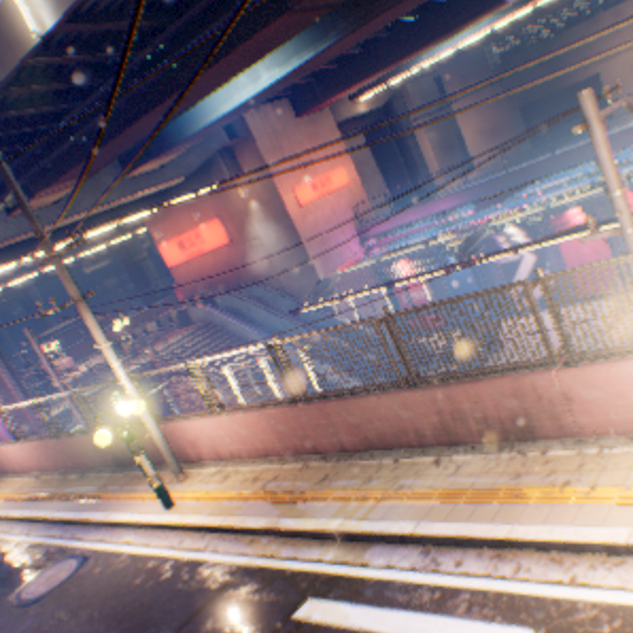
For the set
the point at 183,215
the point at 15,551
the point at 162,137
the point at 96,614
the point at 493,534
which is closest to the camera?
the point at 493,534

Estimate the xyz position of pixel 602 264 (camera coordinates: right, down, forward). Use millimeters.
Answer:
(3166, -553, 7226)

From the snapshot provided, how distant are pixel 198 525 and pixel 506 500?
5890 mm

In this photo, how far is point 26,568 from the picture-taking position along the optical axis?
1417 centimetres

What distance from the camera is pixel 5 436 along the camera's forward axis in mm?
26616

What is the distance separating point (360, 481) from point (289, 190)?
28.3m

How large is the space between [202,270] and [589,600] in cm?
3907

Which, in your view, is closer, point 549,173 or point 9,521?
point 9,521

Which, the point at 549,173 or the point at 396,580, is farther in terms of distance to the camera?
the point at 549,173

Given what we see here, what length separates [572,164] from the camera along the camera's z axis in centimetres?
3020

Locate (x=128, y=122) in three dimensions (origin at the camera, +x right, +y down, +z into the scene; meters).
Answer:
(-5.25, -5.48, 20.74)

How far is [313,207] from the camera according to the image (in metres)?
38.0

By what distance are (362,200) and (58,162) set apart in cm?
2035

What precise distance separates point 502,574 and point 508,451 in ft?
7.61

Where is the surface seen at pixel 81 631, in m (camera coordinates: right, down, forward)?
(-3.45, 4.76, 10.31)

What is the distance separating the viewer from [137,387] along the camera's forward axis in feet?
45.6

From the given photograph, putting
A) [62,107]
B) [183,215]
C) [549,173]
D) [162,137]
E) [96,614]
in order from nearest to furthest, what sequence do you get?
[96,614]
[62,107]
[162,137]
[549,173]
[183,215]

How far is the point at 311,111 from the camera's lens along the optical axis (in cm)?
3753

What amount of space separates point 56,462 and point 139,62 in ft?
36.4

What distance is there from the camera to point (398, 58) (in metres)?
32.9

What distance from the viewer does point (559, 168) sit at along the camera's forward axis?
3065cm

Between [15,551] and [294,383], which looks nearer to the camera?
[294,383]

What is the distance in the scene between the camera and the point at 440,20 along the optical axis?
30793 millimetres
